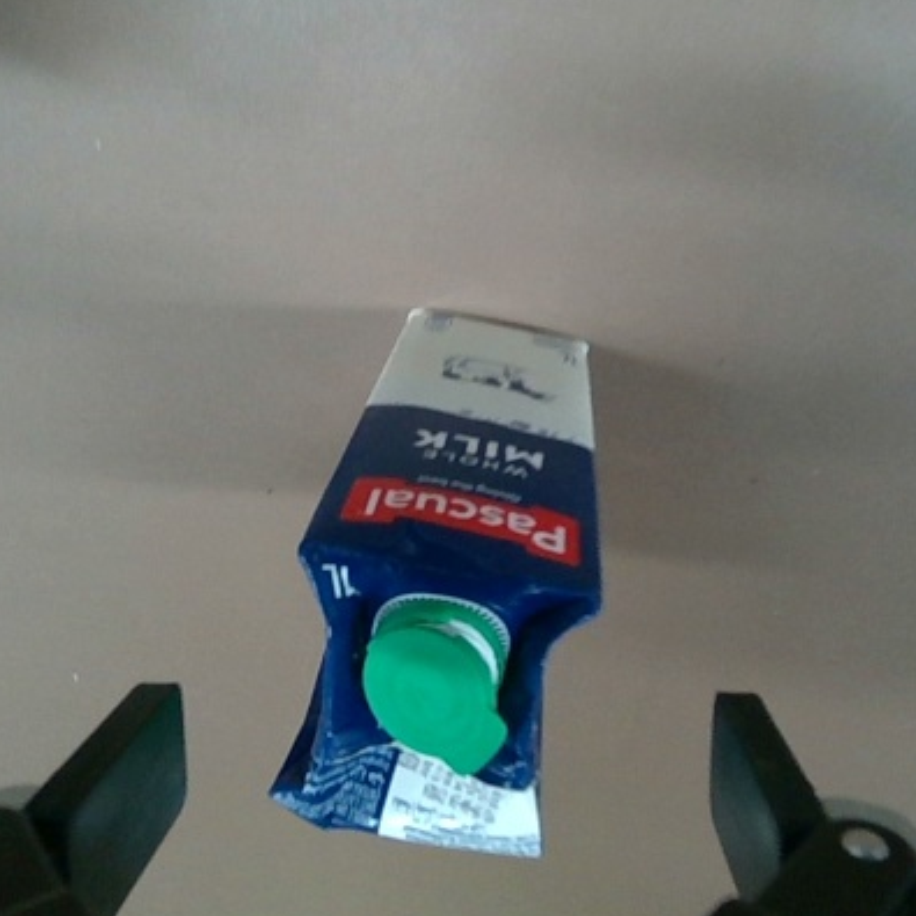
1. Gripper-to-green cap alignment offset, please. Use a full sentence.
Aligning the claw with the green cap in the end effector's frame takes 0.4 cm to the left and 0.8 cm up.
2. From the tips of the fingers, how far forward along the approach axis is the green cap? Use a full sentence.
The green cap lies ahead of the gripper tips, along the gripper axis, by 2.6 cm.
